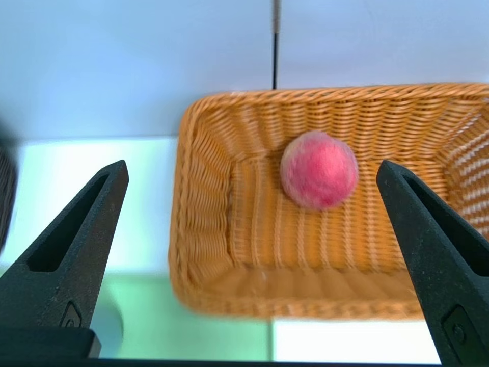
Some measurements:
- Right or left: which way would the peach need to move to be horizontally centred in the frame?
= left
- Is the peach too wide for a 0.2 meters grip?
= no
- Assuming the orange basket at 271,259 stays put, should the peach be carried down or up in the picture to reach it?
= down
